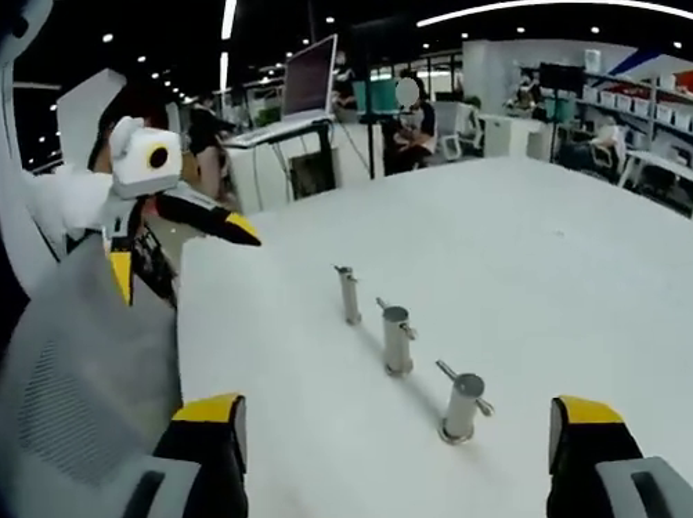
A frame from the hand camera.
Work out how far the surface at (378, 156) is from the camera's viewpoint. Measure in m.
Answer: 2.265 m.
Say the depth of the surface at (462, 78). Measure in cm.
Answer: 474.3 cm.
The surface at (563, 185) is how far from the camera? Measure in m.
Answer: 0.632 m.
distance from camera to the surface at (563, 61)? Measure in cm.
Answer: 317.2 cm.
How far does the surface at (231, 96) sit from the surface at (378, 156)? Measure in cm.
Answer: 396.5 cm.
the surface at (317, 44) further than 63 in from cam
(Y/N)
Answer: N.
